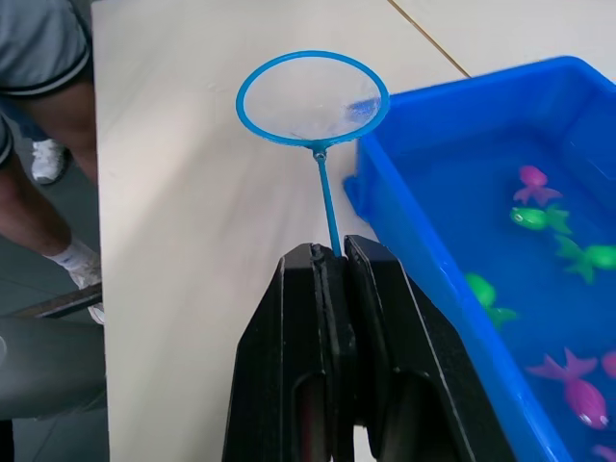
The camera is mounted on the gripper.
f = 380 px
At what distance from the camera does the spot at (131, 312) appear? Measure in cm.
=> 24.5 centimeters
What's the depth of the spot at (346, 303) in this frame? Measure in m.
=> 0.070 meters
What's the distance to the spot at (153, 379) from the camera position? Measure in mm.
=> 222 millimeters
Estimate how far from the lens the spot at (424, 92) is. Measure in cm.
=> 24.9 centimeters
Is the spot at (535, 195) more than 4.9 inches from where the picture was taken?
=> yes
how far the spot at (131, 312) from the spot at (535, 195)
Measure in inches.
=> 11.4 inches
